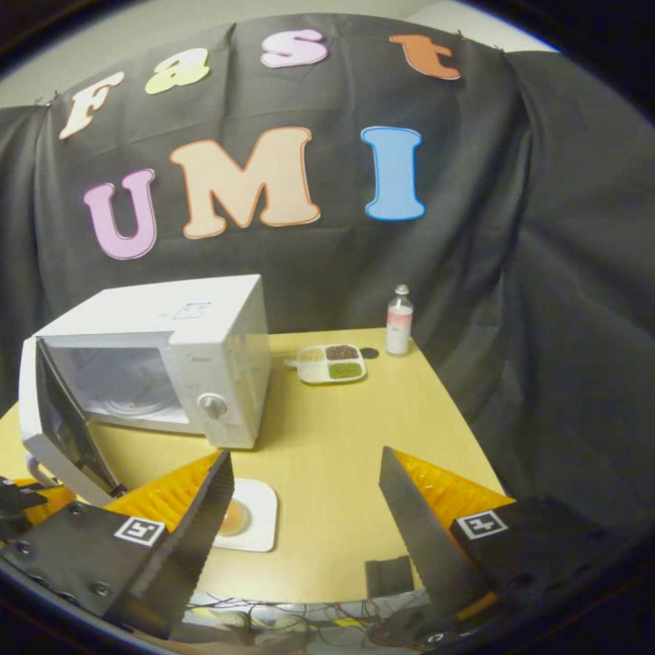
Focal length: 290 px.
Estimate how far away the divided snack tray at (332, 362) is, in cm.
67.7
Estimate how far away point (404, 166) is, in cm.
58.1
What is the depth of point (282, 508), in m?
0.340
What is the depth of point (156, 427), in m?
0.487
